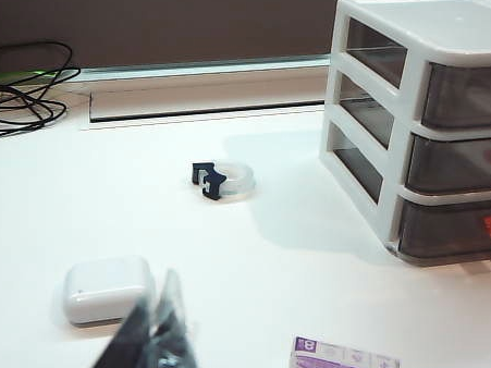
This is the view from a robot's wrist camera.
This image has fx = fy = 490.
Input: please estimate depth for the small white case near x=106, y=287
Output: 30.1 cm
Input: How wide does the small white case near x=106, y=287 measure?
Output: 3.9 cm
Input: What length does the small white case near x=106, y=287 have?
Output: 5.5 cm
